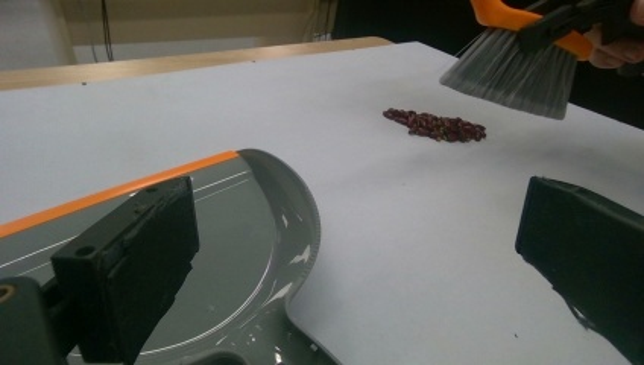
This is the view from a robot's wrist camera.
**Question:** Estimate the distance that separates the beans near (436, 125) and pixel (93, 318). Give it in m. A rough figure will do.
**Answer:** 0.37 m.

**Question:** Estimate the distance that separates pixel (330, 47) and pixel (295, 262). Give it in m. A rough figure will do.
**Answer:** 0.50 m.

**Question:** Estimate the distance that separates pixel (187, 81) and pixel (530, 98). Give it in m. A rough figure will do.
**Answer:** 0.35 m.

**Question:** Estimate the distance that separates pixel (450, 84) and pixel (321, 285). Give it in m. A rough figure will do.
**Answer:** 0.22 m.

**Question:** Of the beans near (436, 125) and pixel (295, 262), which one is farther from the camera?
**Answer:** The beans near (436, 125).

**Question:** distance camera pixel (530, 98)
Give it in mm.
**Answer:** 304 mm.

